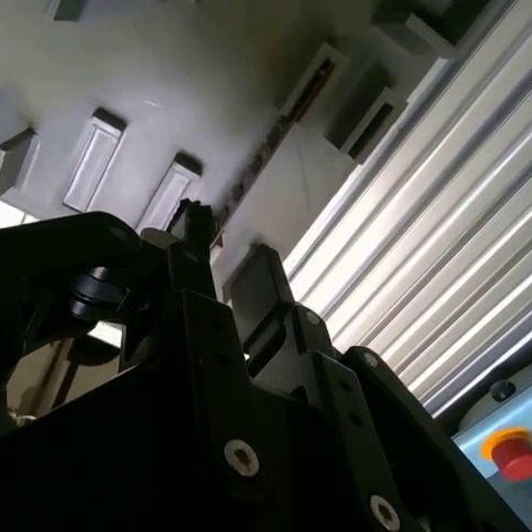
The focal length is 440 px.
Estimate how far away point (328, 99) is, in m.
0.224
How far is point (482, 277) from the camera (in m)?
0.288
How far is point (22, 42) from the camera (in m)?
0.210
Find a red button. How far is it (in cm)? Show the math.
Location: (517, 459)
Opposite edges: (507, 440), (531, 478)
Size in pixels = √((531 − 507)² + (478 − 440)²) = 45 px
Physical size ≈ 2.8 cm
Depth = focal length × physical size ÷ size in pixels = 440 × 2.8 ÷ 45 = 27.4 cm
